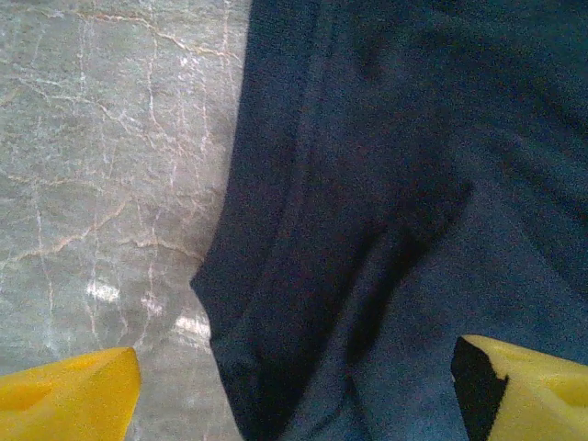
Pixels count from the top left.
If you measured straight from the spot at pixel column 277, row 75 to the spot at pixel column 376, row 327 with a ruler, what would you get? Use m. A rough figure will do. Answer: 0.10 metres.
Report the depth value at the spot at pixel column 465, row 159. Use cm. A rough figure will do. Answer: 14 centimetres.
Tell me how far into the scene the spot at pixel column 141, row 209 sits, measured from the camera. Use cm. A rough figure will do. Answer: 13 centimetres.
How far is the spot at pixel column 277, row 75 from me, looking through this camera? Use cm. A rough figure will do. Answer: 12 centimetres.
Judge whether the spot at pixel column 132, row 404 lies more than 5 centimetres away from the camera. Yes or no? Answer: Yes.
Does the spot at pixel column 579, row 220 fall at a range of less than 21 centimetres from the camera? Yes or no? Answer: Yes.
